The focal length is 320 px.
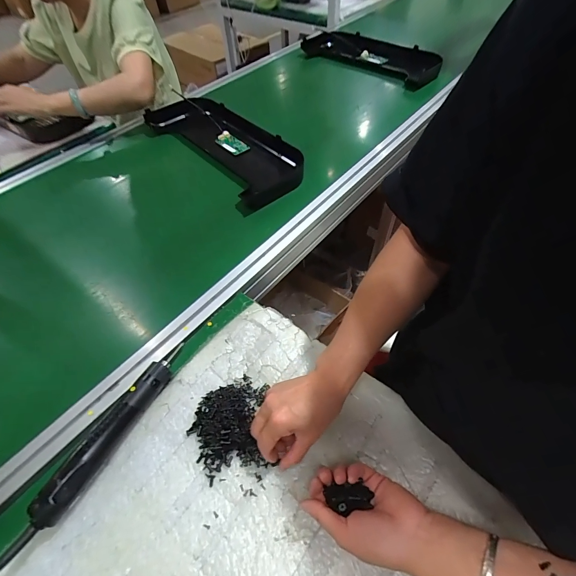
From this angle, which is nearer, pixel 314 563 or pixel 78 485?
pixel 314 563

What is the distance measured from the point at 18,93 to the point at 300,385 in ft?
3.047

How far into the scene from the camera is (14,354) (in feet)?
1.736

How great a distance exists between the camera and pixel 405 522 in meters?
0.285

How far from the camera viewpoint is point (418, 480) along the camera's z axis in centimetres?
36.8

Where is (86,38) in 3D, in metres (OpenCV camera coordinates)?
(-0.549, -0.682, 0.878)

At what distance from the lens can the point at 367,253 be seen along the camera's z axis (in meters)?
1.621

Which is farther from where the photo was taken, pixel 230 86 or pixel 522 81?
pixel 230 86

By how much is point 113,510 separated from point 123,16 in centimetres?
103.2

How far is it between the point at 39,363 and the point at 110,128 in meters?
0.691

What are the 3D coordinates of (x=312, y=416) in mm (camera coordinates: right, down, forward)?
(26, 138, 346)

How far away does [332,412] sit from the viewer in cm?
35.6

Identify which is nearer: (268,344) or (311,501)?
(311,501)

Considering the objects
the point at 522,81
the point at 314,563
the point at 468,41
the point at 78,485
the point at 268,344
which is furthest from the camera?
the point at 468,41

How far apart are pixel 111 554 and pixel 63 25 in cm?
123.0

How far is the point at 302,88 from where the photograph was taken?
1.261 m

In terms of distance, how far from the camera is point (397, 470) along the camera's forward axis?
0.375 m

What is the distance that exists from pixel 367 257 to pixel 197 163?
41.85 inches

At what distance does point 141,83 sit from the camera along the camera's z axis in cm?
85.2

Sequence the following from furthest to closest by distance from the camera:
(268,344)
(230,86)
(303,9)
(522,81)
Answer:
(303,9), (230,86), (268,344), (522,81)

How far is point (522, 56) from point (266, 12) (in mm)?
1906

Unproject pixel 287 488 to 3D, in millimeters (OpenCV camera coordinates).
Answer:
(0, 231, 370)

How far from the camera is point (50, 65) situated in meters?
0.984
